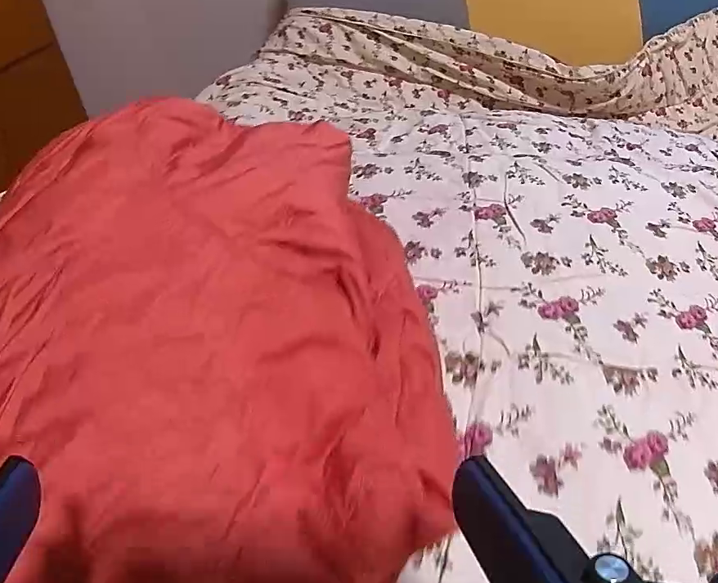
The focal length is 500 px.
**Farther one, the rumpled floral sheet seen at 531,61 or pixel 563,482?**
The rumpled floral sheet seen at 531,61

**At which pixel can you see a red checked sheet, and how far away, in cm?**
This image doesn't seem to have a red checked sheet in it.

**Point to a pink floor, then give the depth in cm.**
There isn't a pink floor in this view.

